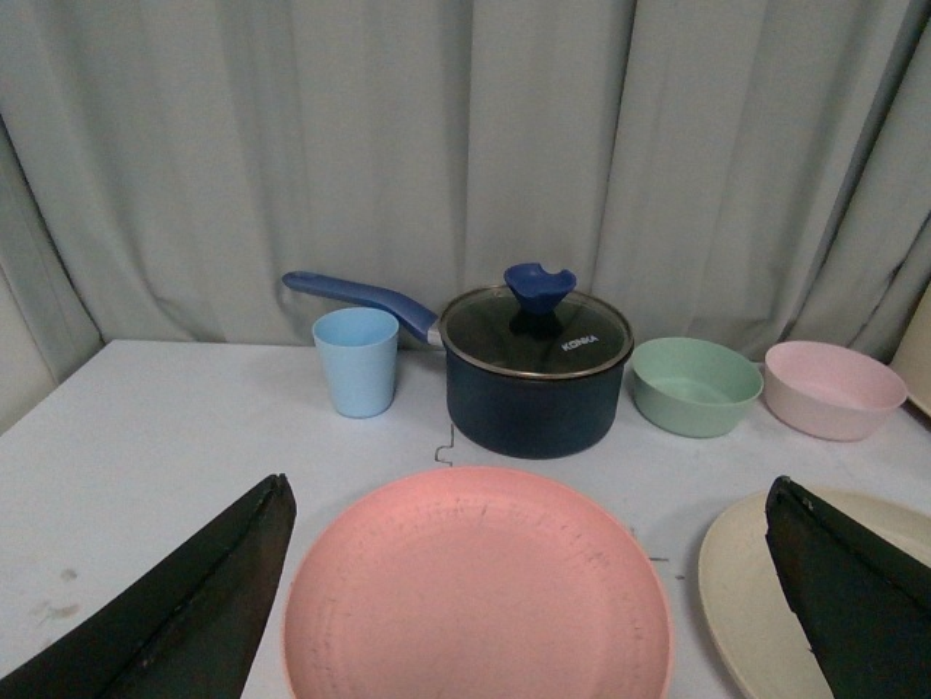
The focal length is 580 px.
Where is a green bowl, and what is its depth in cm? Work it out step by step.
Location: (696, 386)
Endpoints: (633, 387), (761, 387)
Size in the image = 761 - 633 = 128 px
True size ≈ 11.8 cm
Depth = focal length × true size / size in the image = 580 × 11.8 / 128 = 53.5 cm
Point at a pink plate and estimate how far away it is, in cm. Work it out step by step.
Location: (467, 581)
Endpoints: (293, 582), (659, 582)
Size in the image = 659 - 293 = 366 px
True size ≈ 22.3 cm
Depth = focal length × true size / size in the image = 580 × 22.3 / 366 = 35.3 cm
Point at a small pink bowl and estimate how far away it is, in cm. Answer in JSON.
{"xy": [825, 374], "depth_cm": 59.6}
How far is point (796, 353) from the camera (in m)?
0.596
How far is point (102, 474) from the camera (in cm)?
48.1
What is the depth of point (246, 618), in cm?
8.4
